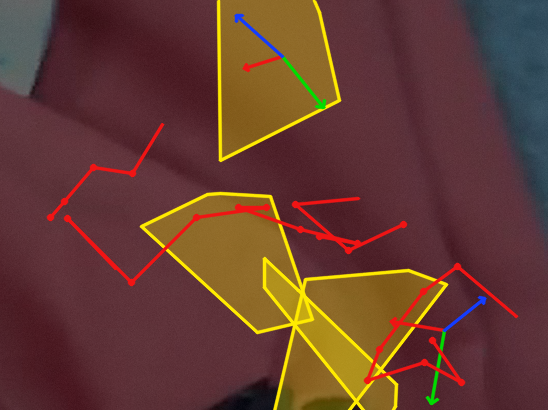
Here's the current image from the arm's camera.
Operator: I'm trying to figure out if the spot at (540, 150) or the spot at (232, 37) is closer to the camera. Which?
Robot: the spot at (232, 37)
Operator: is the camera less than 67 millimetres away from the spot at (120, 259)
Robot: no
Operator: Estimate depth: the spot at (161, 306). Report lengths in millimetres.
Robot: 140 millimetres
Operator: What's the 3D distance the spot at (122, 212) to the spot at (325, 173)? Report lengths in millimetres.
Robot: 31 millimetres
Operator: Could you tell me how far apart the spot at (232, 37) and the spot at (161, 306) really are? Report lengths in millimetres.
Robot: 41 millimetres
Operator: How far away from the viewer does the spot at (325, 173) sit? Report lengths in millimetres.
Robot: 139 millimetres
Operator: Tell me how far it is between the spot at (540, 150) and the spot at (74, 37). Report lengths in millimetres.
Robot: 78 millimetres
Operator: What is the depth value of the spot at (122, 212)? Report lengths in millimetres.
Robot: 141 millimetres
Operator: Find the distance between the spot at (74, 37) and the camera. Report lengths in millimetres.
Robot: 144 millimetres
